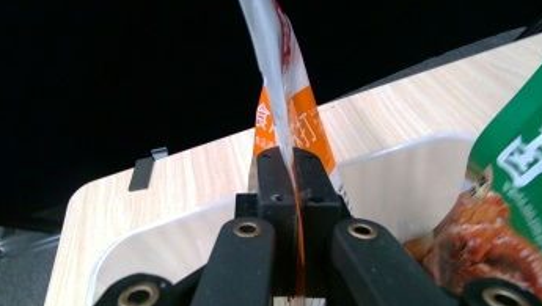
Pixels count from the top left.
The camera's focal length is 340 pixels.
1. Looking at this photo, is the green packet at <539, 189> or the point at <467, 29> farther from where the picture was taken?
The point at <467, 29>.
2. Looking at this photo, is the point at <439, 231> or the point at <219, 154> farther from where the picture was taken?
The point at <219, 154>.
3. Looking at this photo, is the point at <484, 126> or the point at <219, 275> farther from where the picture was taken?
The point at <484, 126>.
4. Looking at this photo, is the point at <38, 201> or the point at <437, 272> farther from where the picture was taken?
The point at <38, 201>.
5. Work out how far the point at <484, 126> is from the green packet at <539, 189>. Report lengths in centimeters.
19.6 cm.
